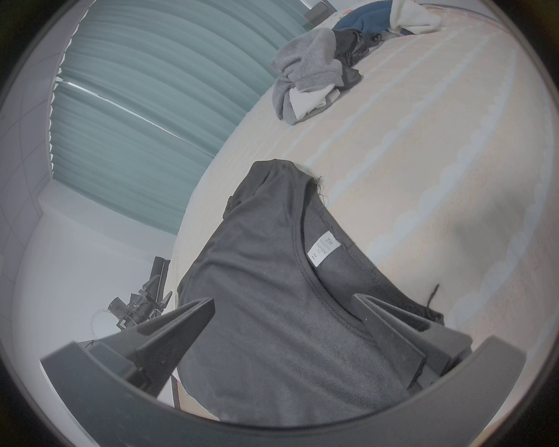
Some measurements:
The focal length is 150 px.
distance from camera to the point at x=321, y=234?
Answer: It's roughly 6 in from the lens.
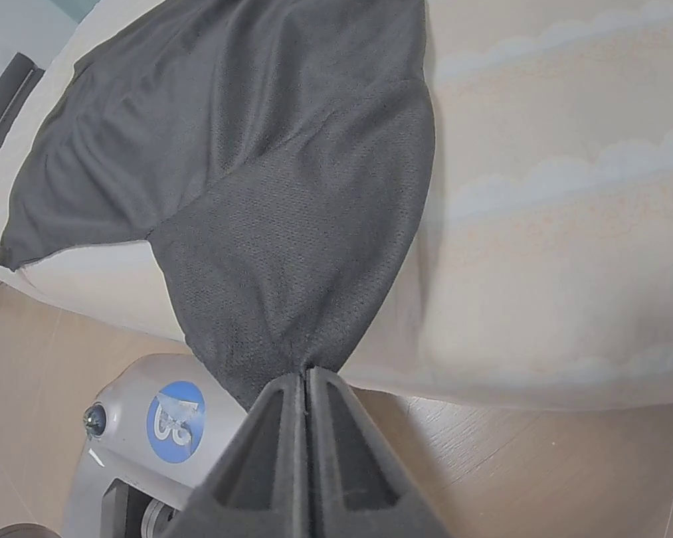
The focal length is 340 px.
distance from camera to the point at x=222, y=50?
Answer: It's roughly 9 in from the lens.
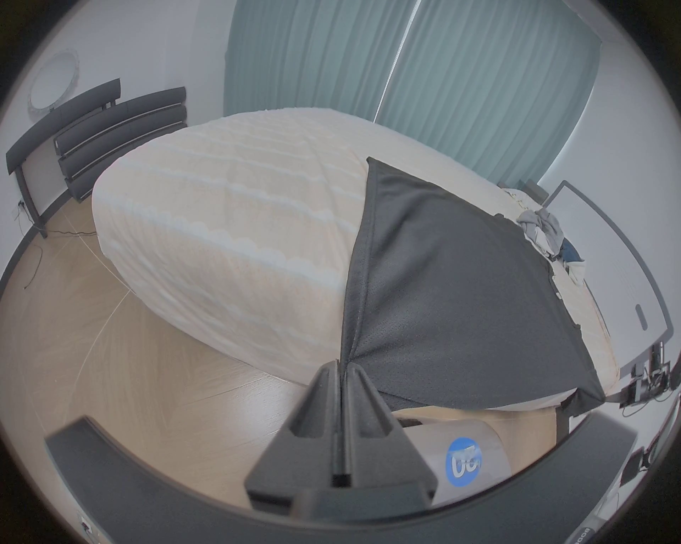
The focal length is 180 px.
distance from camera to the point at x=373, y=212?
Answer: It's roughly 9 in from the lens.
